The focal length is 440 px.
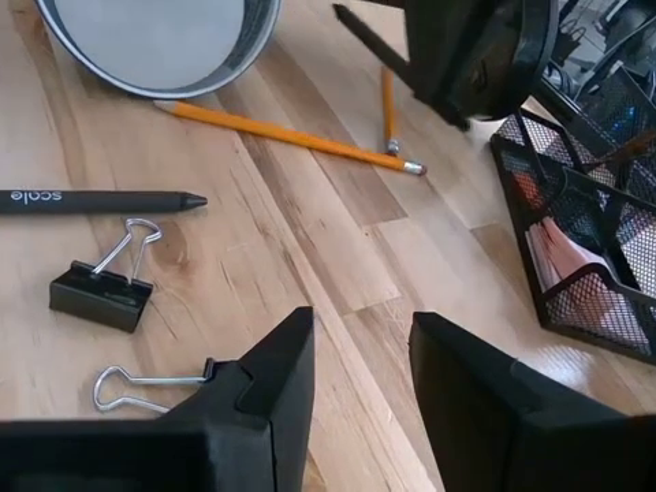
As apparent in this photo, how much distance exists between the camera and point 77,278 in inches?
6.64

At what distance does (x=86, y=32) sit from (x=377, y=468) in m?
0.263

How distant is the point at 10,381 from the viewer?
5.76 inches

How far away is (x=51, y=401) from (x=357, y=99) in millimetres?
293

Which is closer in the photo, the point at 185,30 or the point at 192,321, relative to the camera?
the point at 192,321

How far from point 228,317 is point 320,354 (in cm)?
4.4

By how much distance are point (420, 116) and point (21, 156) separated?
0.290 meters

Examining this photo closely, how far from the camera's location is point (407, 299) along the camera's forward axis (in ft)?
0.799

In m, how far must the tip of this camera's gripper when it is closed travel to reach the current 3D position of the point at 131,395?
0.102

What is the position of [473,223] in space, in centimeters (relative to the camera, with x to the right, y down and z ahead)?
(10.3, -1.6, 31.4)

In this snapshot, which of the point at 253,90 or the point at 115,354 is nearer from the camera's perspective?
the point at 115,354

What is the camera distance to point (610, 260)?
350 millimetres

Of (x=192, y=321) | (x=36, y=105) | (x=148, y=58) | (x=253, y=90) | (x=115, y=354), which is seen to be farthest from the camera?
(x=253, y=90)

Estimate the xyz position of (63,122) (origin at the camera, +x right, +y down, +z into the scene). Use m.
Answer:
(-0.135, -0.063, 0.223)

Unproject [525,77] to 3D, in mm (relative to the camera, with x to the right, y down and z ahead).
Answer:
(149, -127, 333)

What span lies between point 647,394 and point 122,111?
36.1cm

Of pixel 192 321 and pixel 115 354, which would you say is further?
pixel 192 321

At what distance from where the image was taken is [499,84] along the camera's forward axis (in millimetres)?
342

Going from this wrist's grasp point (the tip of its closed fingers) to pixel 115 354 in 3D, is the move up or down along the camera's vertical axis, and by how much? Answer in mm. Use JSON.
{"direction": "down", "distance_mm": 22}

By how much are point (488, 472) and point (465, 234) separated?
0.249 metres

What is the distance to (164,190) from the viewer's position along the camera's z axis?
0.222 m

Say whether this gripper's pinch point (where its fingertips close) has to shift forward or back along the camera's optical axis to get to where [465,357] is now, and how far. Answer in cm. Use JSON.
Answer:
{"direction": "back", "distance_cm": 3.3}

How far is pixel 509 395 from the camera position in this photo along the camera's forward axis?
0.206 ft

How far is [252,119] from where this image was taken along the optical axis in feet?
0.939

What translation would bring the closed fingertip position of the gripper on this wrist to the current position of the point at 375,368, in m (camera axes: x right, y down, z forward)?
(0.012, 0.039, 0.100)

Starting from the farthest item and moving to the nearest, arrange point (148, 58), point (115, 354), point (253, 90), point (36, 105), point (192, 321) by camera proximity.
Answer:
point (253, 90), point (148, 58), point (36, 105), point (192, 321), point (115, 354)

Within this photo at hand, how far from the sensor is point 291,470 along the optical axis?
0.240ft
